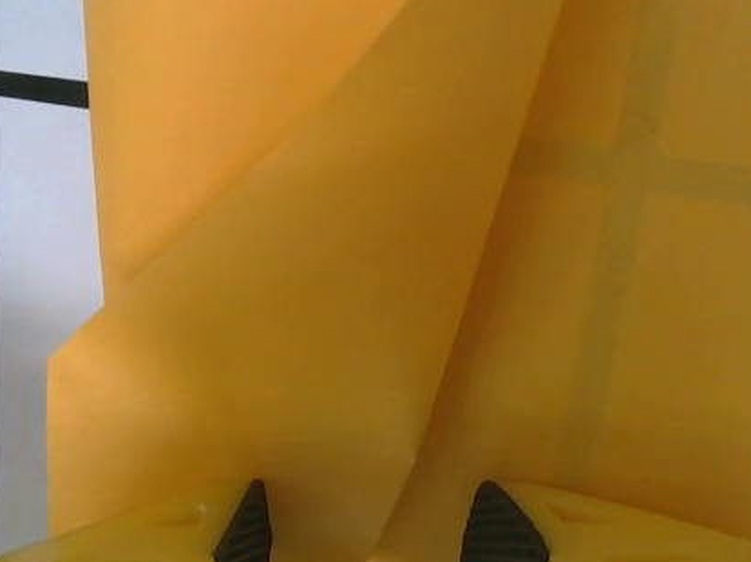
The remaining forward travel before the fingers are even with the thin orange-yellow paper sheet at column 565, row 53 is 1.1 cm.
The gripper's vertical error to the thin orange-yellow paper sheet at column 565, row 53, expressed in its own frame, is 5.7 cm up.
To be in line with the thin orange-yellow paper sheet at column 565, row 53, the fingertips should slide 2.0 cm right.
